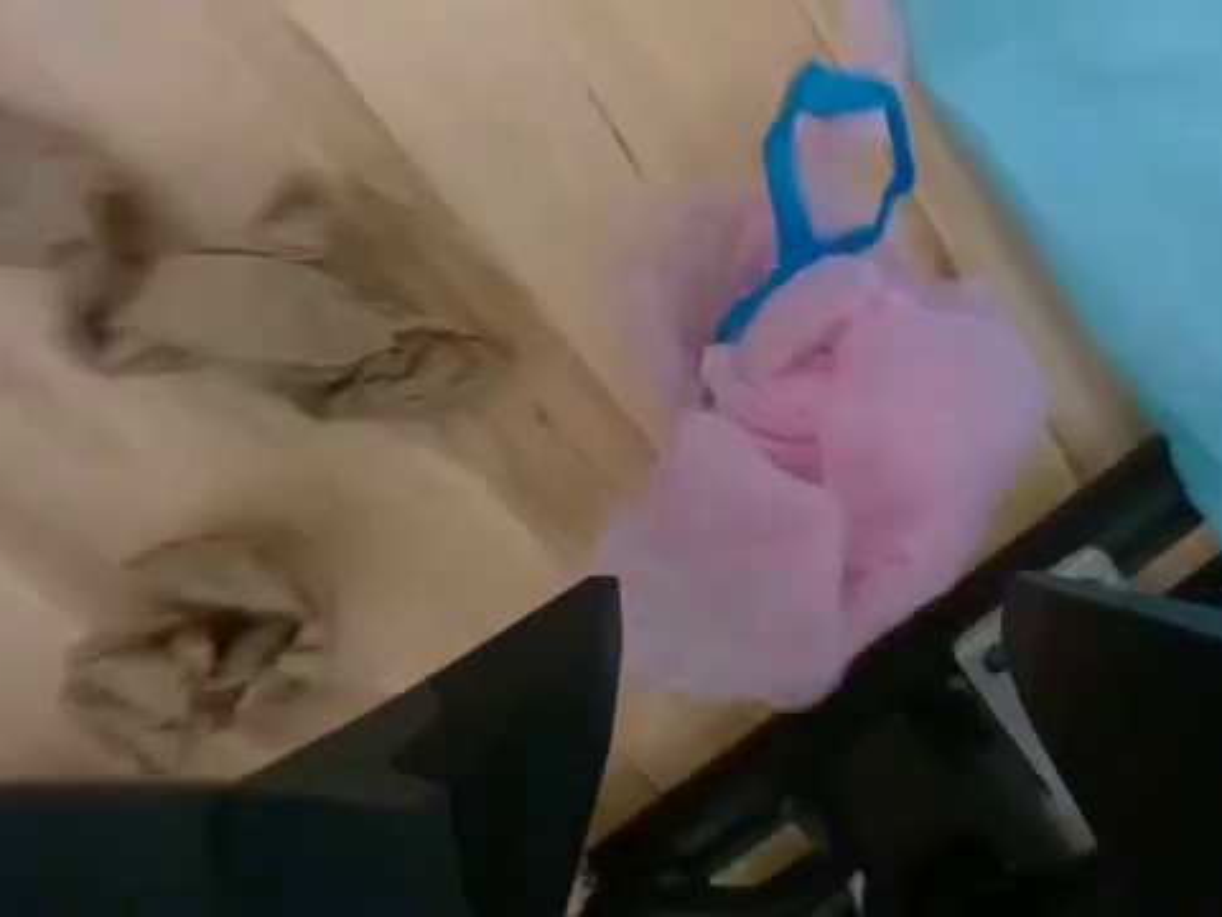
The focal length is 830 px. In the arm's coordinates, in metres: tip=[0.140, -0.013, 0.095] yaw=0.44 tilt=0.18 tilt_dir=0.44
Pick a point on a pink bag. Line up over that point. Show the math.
Pink bag: pixel (851, 403)
Spot straight below the gripper: (707, 403)
Error right in the image ≈ 0.034 m
Error up in the image ≈ 0.001 m
Image right, in the arm's axes = (cos(yaw), sin(yaw)) = (cos(0.44), sin(0.44)) = (0.905, 0.426)
Image up, in the arm's axes = (-sin(yaw), cos(yaw)) = (-0.426, 0.905)
Move = error right × image right + error up × image up = 0.034 × (0.905, 0.426) + 0.001 × (-0.426, 0.905) = (0.030, 0.015) m
Goal = tip + move = (0.140, -0.013) + (0.030, 0.015) = (0.170, 0.002) m
Length of the move = √(0.030² + 0.015²) = 0.034 m
Lined up already (within 0.02 m)? 0.034 ≥ 0.02, so no
